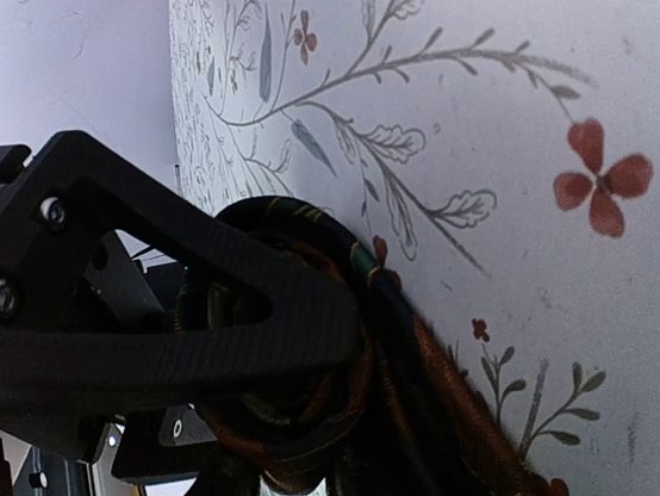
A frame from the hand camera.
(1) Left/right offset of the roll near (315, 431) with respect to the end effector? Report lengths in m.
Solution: right by 0.004 m
